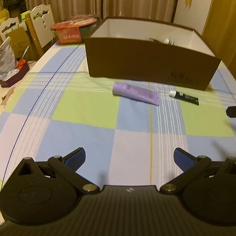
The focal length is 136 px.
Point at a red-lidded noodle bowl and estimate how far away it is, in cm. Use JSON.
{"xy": [75, 32], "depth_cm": 42.6}
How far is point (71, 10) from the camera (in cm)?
111.3
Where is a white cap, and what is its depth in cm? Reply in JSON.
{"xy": [172, 93], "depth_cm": 31.9}
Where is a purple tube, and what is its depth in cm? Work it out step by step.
Position in the image: (136, 92)
Edges: (113, 87), (158, 98)
Size in the image = sqrt((158 - 113)**2 + (98 - 87)**2) = 46 px
Real size ~ 11.0 cm
Depth = focal length * real size / size in the image = 136 * 11.0 / 46 = 32.5 cm
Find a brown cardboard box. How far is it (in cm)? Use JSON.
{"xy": [150, 63], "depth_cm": 30.8}
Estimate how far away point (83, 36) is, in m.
0.46
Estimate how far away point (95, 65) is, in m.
0.32
